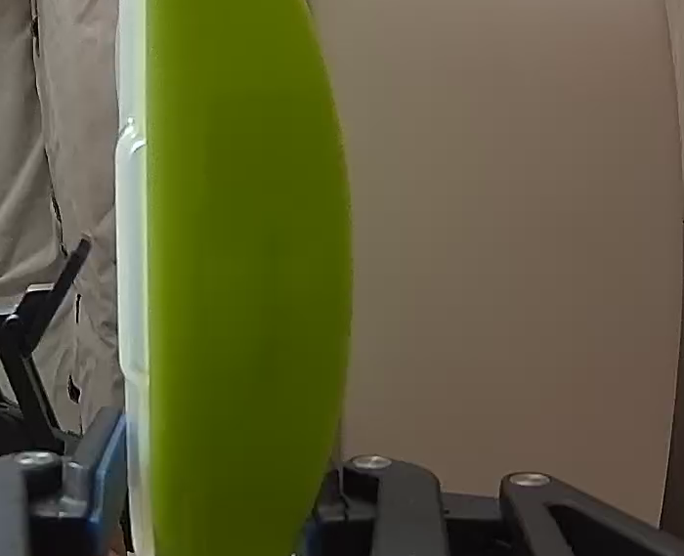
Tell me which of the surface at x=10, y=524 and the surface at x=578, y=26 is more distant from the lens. the surface at x=578, y=26
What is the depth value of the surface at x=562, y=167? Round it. about 38 centimetres
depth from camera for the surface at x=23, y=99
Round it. about 161 centimetres
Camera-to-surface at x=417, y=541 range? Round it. about 8 centimetres
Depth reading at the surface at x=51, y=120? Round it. about 134 centimetres
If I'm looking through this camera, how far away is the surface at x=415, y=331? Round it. about 37 centimetres
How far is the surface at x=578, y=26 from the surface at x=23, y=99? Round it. about 156 centimetres
